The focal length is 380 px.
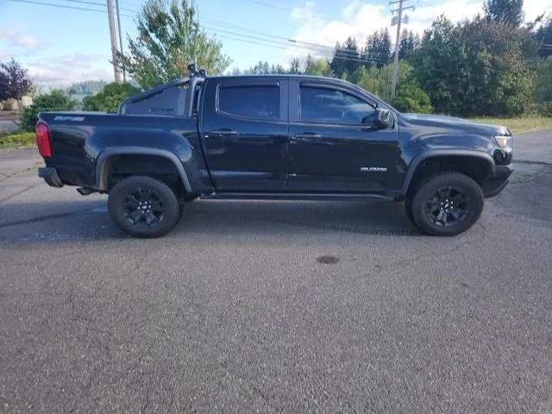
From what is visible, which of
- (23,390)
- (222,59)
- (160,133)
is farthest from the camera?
(222,59)

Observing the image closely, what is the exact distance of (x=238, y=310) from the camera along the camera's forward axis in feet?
9.86

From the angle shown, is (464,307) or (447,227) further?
(447,227)

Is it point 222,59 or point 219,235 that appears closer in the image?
point 219,235

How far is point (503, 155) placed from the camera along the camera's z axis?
4.49m

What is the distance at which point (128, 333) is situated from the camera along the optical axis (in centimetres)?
271

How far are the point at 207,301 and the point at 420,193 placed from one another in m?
2.85

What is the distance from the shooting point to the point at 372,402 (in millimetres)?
2094

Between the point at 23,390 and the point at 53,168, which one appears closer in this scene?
the point at 23,390

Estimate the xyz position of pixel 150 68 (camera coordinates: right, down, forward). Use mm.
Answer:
(-4888, -5392, 14664)

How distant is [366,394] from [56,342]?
2094mm

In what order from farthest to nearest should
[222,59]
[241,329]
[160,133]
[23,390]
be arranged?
[222,59] → [160,133] → [241,329] → [23,390]

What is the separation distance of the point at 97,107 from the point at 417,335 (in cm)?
1584

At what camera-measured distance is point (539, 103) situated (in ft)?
101

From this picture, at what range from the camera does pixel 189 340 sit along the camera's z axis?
264 centimetres

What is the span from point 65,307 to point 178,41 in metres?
13.5

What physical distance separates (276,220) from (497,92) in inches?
1119

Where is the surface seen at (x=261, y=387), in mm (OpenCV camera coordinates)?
(-83, 1058, 2205)

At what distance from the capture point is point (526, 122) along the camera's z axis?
950 inches

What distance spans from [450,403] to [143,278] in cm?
270

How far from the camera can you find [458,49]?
2658cm

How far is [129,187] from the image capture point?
4.46 m

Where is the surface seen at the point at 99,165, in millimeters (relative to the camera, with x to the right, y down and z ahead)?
(-2015, -478, 4301)
